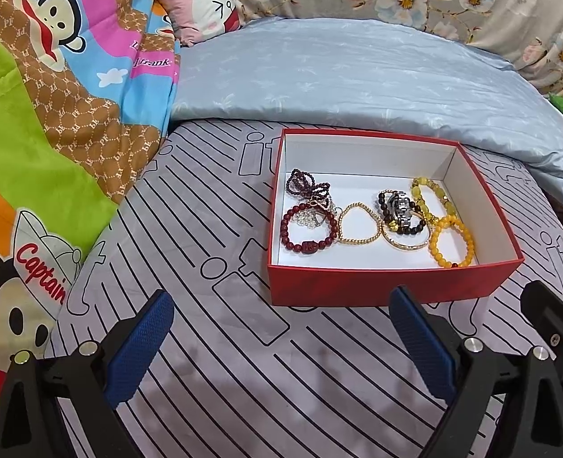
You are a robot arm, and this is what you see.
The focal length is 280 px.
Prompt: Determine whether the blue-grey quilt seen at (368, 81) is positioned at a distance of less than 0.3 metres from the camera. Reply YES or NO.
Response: NO

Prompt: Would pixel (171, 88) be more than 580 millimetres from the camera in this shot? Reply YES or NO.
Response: NO

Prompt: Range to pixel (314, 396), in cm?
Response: Somewhere near 18.5 centimetres.

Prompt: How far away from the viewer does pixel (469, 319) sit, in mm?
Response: Maybe 211 millimetres.

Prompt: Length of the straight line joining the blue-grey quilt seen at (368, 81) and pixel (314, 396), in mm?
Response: It's about 536 millimetres.

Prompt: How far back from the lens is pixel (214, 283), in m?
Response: 0.248 metres, roughly.

